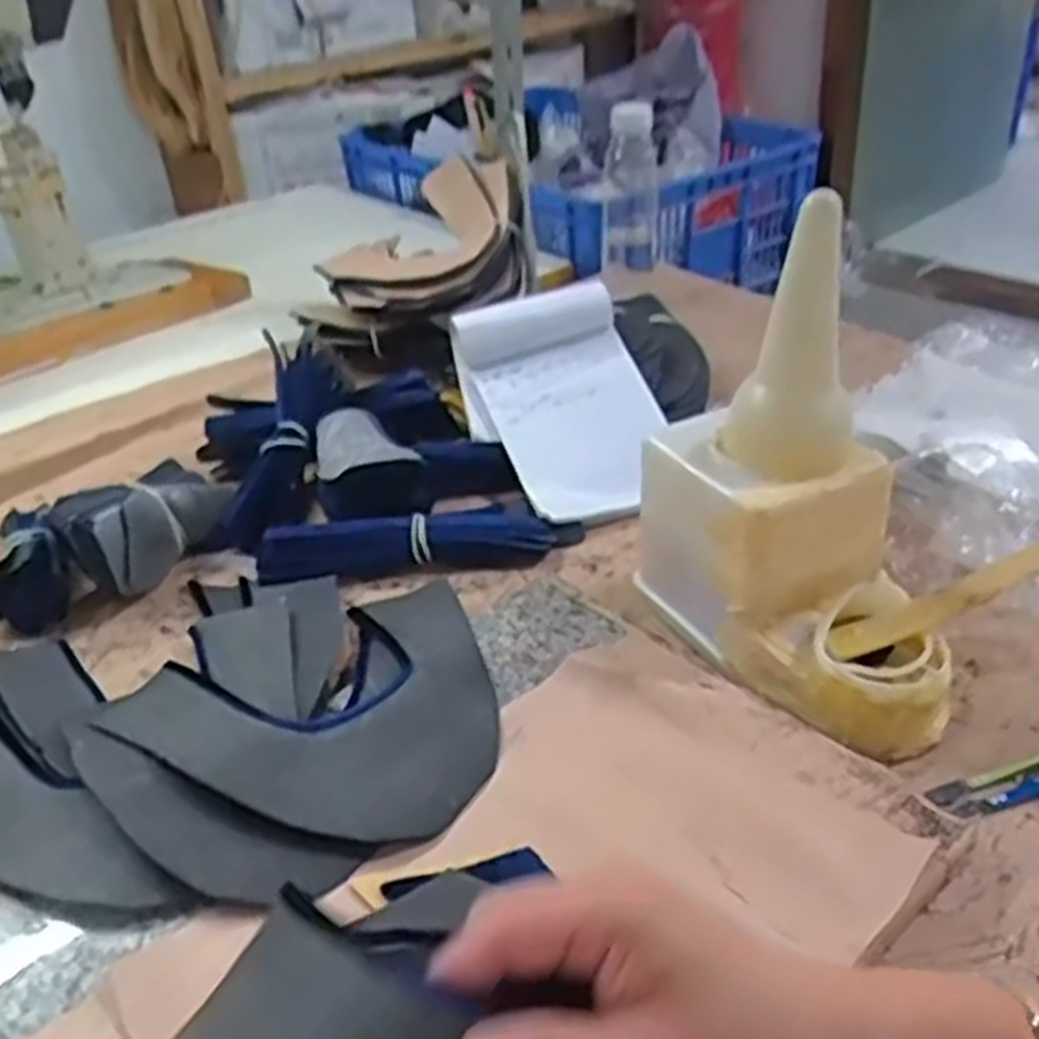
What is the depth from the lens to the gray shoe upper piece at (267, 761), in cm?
58.3
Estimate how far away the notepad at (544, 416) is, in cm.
81.0
